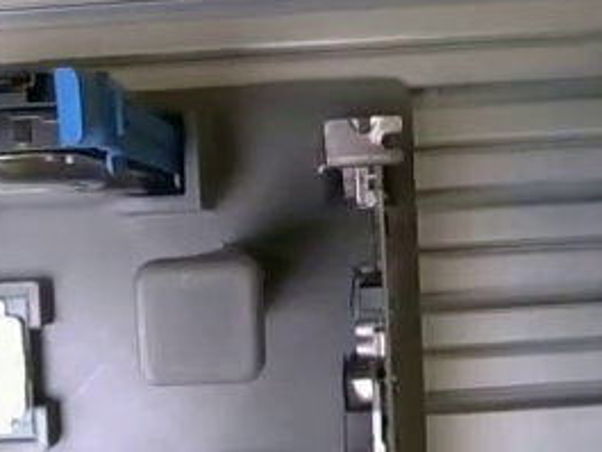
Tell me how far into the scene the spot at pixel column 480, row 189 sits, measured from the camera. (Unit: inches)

Around 13.6in.

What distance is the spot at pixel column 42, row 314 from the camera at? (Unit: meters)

The camera is 0.329m from the spot at pixel column 42, row 314.

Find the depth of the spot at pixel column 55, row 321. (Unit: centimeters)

About 33.7cm.

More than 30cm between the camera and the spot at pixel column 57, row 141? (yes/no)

no

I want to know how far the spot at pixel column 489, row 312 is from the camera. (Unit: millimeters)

Estimated at 345mm.

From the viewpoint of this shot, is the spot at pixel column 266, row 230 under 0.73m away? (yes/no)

yes

